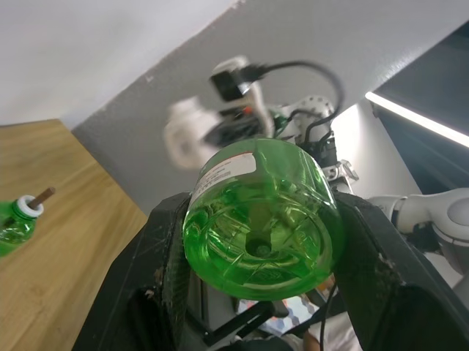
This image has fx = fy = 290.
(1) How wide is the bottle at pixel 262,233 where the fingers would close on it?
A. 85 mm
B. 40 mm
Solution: B.
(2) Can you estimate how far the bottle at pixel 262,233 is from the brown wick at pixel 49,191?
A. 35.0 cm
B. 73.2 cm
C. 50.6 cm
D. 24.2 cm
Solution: D.
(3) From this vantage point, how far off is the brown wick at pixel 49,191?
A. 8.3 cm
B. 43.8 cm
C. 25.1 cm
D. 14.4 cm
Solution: C.
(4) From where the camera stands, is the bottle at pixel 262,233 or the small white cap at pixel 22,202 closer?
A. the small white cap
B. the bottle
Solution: B.
